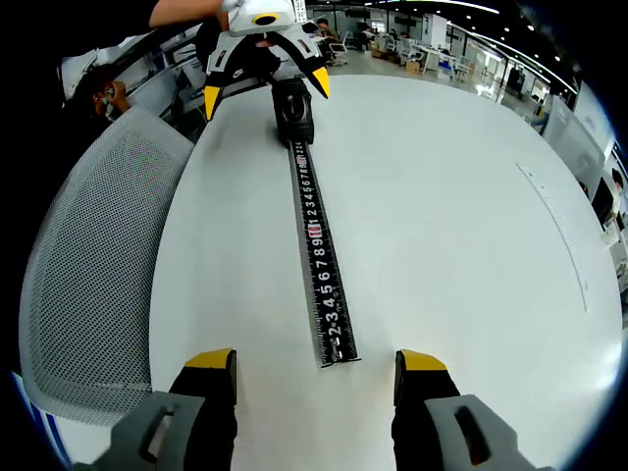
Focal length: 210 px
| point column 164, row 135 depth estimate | 26cm. |
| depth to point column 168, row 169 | 27cm. |
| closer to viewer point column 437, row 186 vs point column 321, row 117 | Point column 437, row 186. |
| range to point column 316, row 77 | 20cm. |
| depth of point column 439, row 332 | 13cm. |
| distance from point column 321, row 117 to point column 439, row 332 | 31cm. |
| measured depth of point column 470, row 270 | 14cm. |
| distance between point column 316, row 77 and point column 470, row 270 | 28cm. |
